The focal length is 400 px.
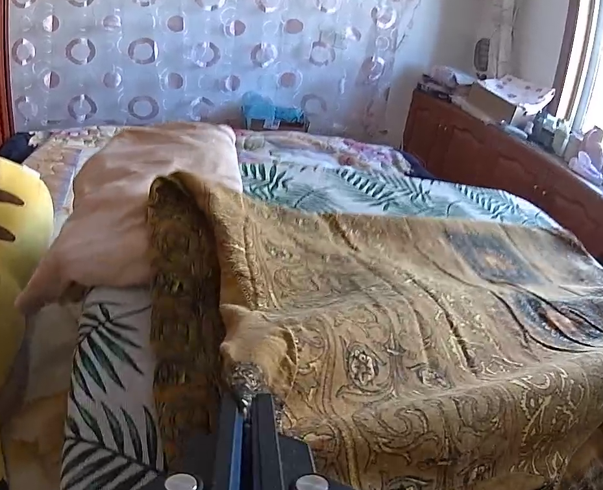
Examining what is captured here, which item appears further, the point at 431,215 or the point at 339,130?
the point at 339,130

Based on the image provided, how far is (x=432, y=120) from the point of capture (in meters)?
2.105

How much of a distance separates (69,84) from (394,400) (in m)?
2.051

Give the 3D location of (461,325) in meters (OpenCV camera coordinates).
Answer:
(0.102, 0.047, 0.235)

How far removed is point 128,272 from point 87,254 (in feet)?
0.109

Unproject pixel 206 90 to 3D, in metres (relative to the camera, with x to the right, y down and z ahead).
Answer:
(-0.451, -0.793, 1.890)

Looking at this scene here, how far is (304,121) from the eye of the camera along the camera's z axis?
201.0 cm

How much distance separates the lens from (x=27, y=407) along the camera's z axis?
0.360 metres

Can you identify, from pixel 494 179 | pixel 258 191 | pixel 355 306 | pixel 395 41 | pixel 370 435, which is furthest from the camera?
pixel 395 41

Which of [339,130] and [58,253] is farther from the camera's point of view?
[339,130]

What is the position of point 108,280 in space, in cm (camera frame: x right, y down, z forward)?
(-12.8, 2.1, 24.5)

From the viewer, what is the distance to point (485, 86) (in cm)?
181.5

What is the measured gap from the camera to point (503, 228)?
0.448 meters

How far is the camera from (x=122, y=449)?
0.515 feet

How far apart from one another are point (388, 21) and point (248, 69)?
2.666 feet

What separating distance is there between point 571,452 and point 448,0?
2.489 metres

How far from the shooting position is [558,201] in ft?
4.616

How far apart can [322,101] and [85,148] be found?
4.521 ft

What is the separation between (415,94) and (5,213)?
7.371 feet

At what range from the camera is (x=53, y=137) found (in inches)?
41.14

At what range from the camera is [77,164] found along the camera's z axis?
91.1 cm

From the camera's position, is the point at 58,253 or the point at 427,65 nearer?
the point at 58,253

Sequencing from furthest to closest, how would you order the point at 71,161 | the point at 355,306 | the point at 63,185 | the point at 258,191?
the point at 71,161, the point at 63,185, the point at 258,191, the point at 355,306
